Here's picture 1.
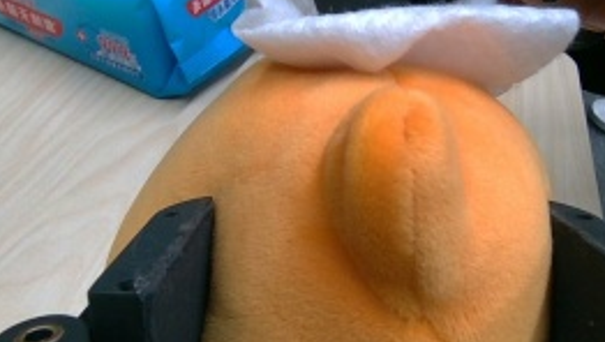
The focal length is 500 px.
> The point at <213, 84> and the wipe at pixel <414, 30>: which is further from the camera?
the point at <213, 84>
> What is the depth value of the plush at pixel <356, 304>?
about 7.2 cm
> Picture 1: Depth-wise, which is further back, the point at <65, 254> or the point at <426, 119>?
the point at <65, 254>
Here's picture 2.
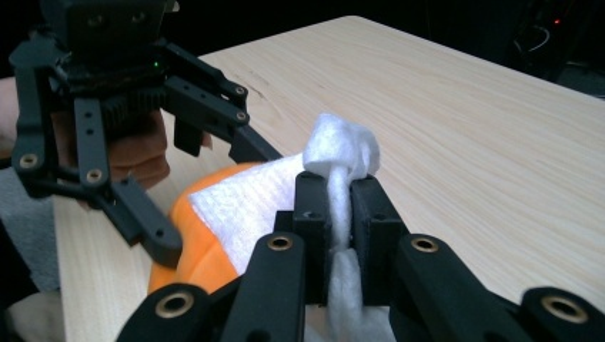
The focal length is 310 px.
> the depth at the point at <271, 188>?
about 10.4 cm
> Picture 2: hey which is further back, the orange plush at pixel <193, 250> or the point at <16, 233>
the point at <16, 233>
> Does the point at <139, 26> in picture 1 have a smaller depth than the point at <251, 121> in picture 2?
yes
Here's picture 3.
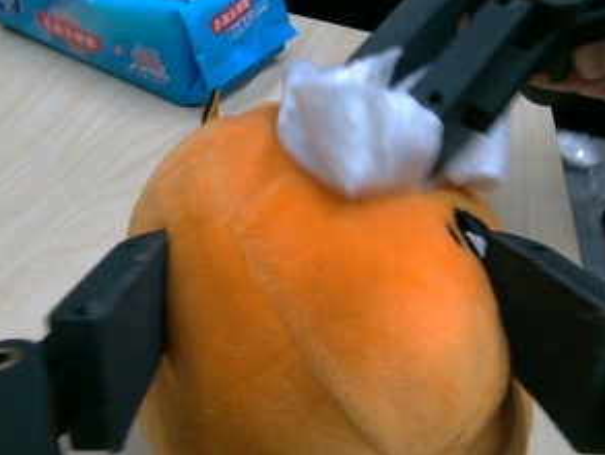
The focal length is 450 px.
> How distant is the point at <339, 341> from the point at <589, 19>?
about 8.6 cm
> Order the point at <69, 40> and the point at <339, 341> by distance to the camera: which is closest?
the point at <339, 341>
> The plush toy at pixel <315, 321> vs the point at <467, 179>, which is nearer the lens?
the plush toy at pixel <315, 321>
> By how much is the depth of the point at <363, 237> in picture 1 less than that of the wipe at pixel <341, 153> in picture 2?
2.3 cm
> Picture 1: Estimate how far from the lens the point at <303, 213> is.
about 7.8 cm
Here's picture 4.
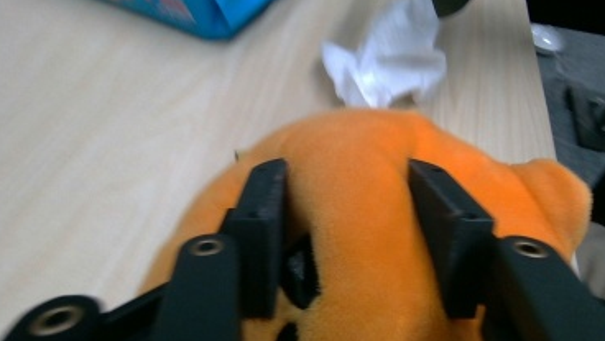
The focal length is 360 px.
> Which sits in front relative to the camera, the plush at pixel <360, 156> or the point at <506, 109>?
the plush at pixel <360, 156>
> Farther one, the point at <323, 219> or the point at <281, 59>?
the point at <281, 59>
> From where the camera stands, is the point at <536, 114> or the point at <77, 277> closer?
the point at <77, 277>
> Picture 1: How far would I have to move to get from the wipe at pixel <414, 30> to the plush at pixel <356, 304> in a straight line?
about 5.1 cm
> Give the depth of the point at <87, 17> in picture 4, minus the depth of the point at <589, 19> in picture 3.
18.9 cm
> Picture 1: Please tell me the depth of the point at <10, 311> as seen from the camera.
about 19.3 cm
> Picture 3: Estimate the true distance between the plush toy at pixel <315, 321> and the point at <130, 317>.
about 2.9 cm
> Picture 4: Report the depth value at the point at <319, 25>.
about 29.1 cm
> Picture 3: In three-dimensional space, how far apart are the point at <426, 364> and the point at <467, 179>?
about 4.4 cm
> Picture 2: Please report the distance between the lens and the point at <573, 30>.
about 134.4 cm
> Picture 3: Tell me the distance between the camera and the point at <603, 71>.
about 11.9 cm
